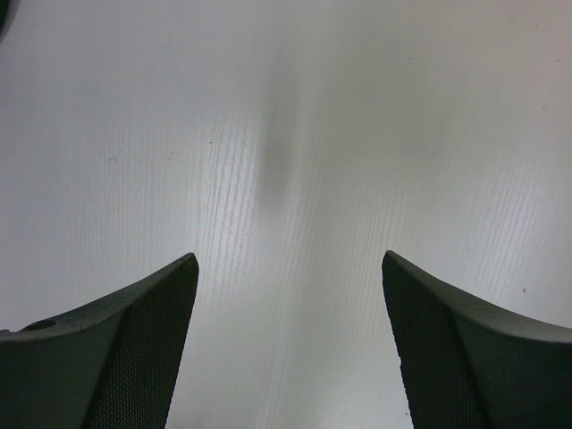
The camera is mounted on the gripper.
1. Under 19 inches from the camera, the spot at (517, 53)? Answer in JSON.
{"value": true}
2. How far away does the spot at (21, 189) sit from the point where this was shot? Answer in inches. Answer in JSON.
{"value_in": 10.9}
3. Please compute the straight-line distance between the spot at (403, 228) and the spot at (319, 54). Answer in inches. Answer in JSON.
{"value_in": 5.9}
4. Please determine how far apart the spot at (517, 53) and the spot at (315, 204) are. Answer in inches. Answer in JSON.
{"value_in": 7.4}
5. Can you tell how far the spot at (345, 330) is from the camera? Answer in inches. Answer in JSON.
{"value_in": 12.1}
